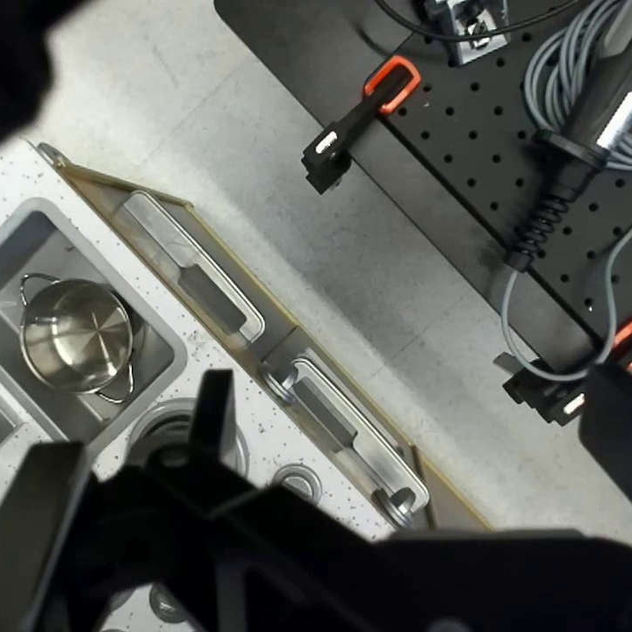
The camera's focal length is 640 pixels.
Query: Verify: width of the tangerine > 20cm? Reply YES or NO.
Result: This image doesn't seem to have a tangerine in it.
